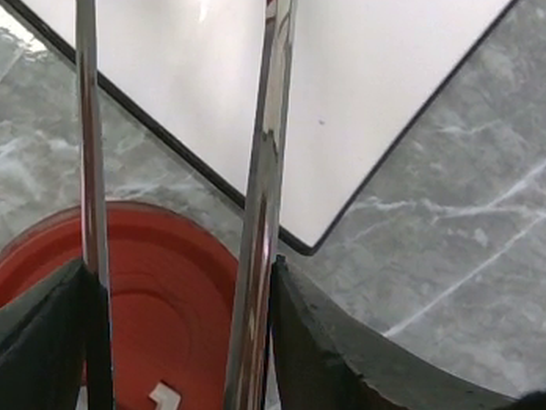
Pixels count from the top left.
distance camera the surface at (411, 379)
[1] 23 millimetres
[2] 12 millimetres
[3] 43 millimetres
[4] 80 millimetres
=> 4
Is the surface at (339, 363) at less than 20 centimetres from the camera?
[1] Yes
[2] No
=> 1
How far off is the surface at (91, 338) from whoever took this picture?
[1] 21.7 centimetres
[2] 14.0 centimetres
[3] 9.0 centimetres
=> 2
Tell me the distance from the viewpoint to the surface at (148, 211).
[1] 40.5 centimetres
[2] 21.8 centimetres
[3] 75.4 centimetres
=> 2
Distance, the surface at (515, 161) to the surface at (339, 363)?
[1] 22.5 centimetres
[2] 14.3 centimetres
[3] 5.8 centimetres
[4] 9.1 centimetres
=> 1
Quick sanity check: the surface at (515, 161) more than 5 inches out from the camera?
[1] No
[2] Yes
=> 2
